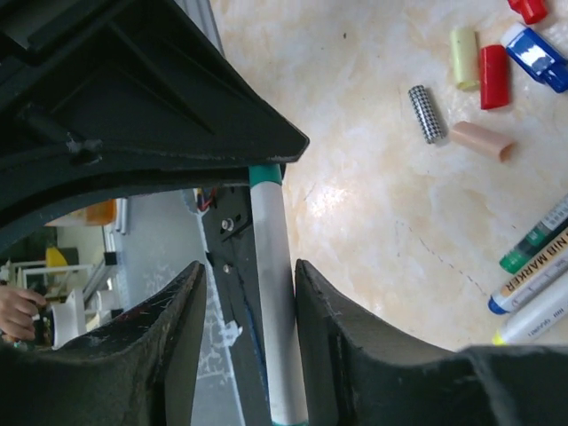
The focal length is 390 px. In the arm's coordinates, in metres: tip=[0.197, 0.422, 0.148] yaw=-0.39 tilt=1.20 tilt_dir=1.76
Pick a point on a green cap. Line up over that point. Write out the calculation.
Green cap: pixel (516, 259)
Where the gripper would land: (436, 253)
Error right in the picture ≈ 0.047 m
Error up in the picture ≈ 0.000 m
Picture right, in the arm's axes = (cos(yaw), sin(yaw)) = (cos(-0.39), sin(-0.39)) = (0.925, -0.380)
Picture up, in the arm's axes = (-sin(yaw), cos(yaw)) = (0.380, 0.925)
Move = error right × picture right + error up × picture up = 0.047 × (0.925, -0.380) + 0.000 × (0.380, 0.925) = (0.043, -0.018) m
Target = tip + move = (0.197, 0.422) + (0.043, -0.018) = (0.240, 0.404) m
Distance to move = √(0.043² + (-0.018)²) = 0.047 m
Already lined up (within 0.02 m)? 0.047 ≥ 0.02, so no
